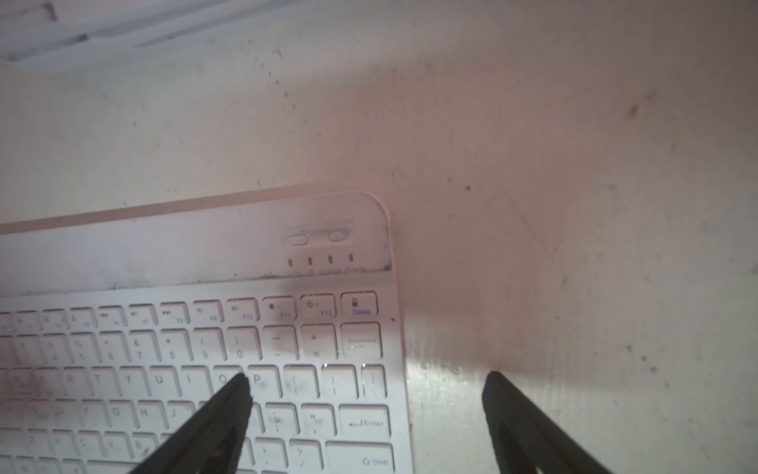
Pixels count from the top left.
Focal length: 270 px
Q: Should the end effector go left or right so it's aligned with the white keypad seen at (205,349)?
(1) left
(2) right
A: (1) left
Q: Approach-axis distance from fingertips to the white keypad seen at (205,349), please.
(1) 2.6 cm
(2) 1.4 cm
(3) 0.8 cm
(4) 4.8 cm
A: (1) 2.6 cm
